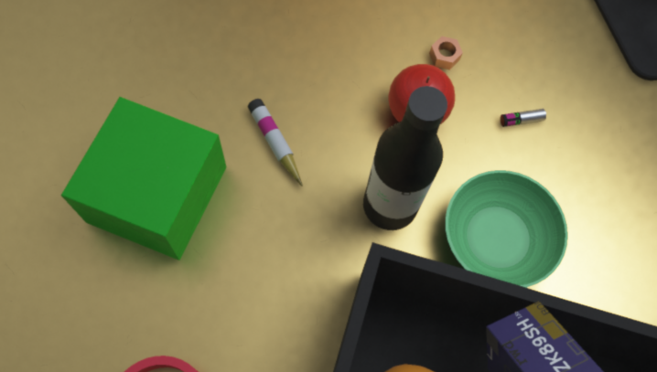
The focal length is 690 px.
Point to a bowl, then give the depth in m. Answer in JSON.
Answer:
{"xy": [507, 228], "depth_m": 0.733}

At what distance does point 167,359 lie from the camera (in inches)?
25.68

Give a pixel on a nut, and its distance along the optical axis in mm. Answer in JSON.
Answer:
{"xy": [446, 46], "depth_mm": 807}

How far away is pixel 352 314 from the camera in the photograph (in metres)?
0.58

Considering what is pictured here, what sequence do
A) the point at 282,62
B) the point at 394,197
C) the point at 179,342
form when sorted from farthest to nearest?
the point at 282,62 → the point at 179,342 → the point at 394,197

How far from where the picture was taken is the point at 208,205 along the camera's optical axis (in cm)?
73.3

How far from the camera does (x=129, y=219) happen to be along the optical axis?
63.7 cm

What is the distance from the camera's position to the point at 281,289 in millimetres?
704

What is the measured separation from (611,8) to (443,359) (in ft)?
1.57

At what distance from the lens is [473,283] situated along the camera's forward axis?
591 mm

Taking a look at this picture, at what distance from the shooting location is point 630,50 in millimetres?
813

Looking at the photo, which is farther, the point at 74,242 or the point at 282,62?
the point at 282,62

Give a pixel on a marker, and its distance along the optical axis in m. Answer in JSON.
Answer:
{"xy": [274, 137], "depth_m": 0.745}

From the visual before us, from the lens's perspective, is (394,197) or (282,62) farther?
(282,62)

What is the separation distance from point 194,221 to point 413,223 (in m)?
0.23

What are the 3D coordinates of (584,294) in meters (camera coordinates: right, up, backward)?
(0.266, -0.113, -0.714)

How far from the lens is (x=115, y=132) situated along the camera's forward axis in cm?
66.7

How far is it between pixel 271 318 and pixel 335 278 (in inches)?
2.99

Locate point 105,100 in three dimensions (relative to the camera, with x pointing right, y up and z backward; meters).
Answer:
(-0.246, 0.095, -0.772)

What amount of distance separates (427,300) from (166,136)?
0.985 feet
